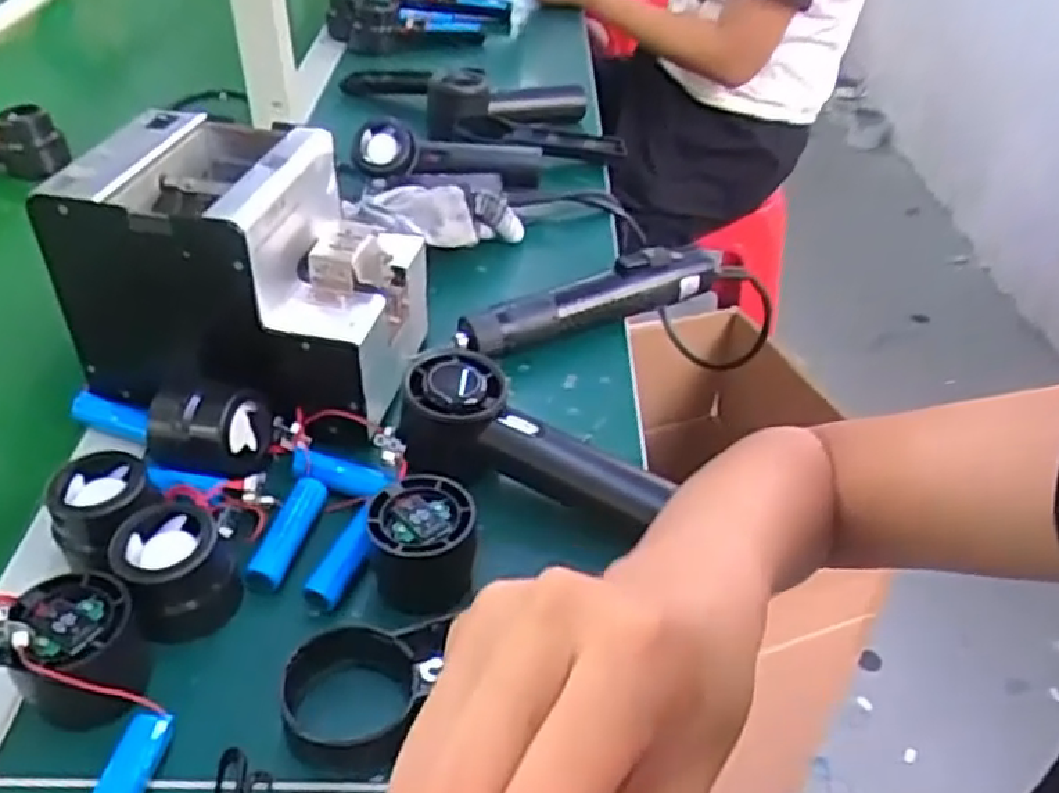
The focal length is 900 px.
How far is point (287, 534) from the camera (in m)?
0.467
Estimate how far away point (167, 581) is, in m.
0.411
